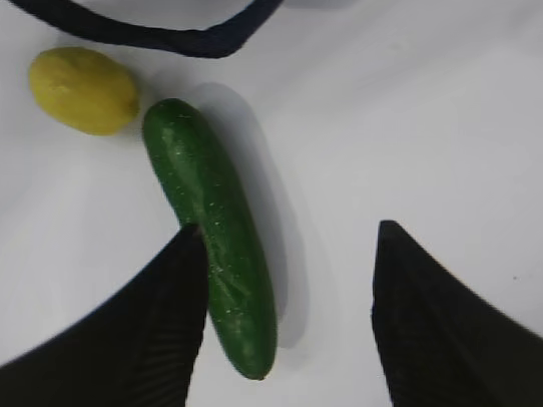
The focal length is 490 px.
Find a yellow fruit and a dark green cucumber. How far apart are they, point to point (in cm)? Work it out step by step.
Yellow fruit: pixel (83, 91), depth: about 30.2 cm
Dark green cucumber: pixel (199, 181), depth: about 28.8 cm
Gap in the image plane: about 9.1 cm
Depth gap = 30.2 - 28.8 = 1.4 cm
Straight-line distance = sqrt(gap in the image plane^2 + depth gap^2) = sqrt(9.1^2 + 1.4^2) = 9.2 cm
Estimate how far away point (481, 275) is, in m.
0.297
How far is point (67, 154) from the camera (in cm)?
34.2
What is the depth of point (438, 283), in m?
0.089
